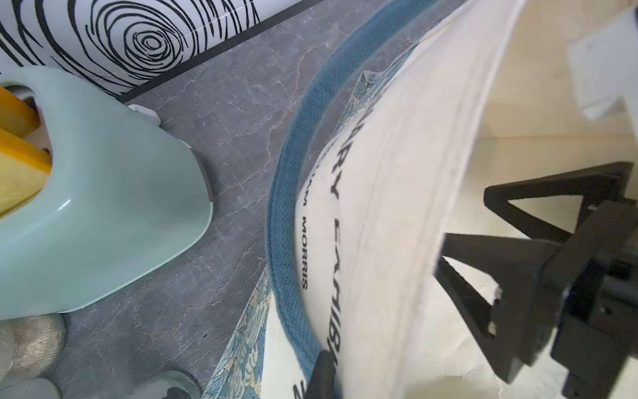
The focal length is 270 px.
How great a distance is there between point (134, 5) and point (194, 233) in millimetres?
264

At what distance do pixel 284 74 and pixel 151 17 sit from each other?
0.17 m

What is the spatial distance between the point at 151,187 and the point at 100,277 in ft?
0.38

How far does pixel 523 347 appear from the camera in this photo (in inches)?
4.23

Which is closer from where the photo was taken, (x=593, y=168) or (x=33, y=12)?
(x=593, y=168)

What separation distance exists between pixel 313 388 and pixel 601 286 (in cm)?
10.5

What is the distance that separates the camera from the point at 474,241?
12.9 centimetres

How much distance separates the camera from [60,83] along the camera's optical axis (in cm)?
21.3

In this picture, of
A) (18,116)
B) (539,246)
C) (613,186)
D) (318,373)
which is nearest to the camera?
(318,373)

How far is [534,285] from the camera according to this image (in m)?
0.10

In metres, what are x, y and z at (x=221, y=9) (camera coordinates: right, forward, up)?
(-0.128, 0.387, 0.237)

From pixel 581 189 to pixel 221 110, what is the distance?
0.37m

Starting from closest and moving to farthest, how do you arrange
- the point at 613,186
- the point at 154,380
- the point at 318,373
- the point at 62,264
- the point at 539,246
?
the point at 318,373 → the point at 539,246 → the point at 613,186 → the point at 62,264 → the point at 154,380

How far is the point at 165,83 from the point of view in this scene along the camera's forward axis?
0.40m

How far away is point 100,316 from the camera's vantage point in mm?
349

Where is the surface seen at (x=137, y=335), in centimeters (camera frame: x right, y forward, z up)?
(-21.1, 33.6, -15.1)

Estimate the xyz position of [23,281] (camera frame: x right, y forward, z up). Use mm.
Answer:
(-229, 232, -60)

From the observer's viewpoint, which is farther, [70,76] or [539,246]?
[70,76]

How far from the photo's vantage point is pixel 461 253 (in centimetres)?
13.4

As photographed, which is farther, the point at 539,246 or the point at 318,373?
the point at 539,246

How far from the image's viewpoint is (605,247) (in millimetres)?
94

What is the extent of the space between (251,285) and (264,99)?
0.22 meters

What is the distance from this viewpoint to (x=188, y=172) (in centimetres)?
30.6
